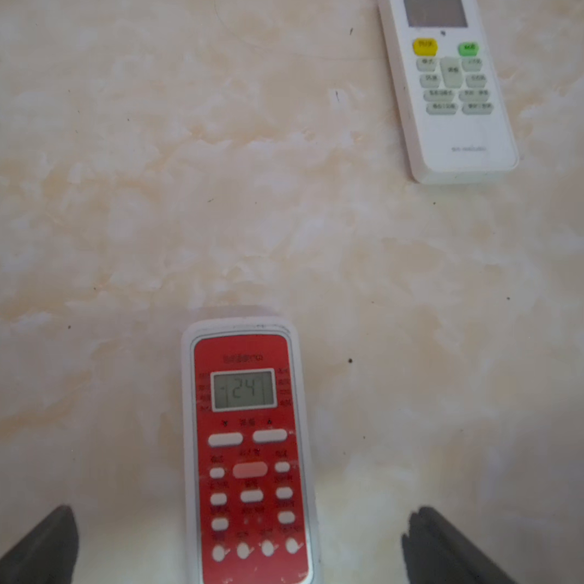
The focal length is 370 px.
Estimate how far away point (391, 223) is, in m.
0.200
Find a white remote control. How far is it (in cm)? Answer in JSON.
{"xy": [449, 93], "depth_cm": 19.9}
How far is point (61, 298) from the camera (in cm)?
18.0
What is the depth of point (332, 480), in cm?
17.0
